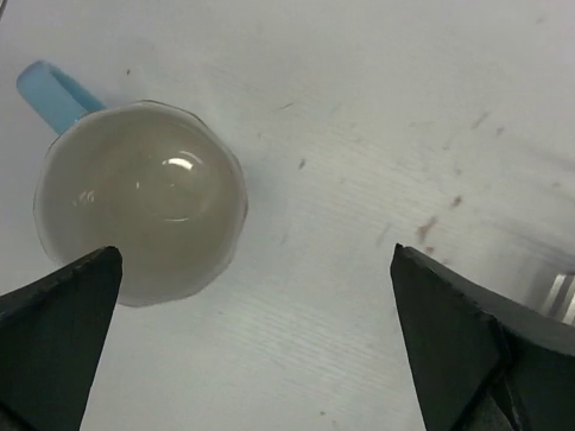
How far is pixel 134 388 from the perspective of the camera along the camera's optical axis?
304mm

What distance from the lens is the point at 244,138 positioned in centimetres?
28.9

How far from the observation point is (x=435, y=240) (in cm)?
31.1

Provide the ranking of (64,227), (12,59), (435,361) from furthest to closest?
(12,59) → (64,227) → (435,361)

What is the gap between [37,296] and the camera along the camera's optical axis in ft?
0.33

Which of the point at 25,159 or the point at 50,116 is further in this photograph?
the point at 25,159

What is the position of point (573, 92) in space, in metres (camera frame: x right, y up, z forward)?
(0.190, 0.082, 0.307)

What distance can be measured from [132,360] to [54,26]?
0.21 metres

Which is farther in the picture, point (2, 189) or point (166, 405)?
point (166, 405)

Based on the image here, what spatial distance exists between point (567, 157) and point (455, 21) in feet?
0.39

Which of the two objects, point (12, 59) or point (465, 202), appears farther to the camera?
point (465, 202)

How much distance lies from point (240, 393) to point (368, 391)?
8.7 centimetres

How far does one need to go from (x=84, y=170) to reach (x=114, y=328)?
152 mm

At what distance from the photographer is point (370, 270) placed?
309mm

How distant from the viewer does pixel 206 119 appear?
11.20 inches

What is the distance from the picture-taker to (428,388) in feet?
0.38

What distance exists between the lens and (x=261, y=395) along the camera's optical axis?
0.31 meters

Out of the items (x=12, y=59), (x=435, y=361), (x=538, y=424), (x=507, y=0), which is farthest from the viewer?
(x=507, y=0)

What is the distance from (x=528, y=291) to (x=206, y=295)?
0.720ft

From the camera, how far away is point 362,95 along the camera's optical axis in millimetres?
293

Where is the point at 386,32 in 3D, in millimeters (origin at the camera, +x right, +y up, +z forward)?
(62, 115, 289)

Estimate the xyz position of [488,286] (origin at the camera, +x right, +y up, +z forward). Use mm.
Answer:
(137, -48, 319)

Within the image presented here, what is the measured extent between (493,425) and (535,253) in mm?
272
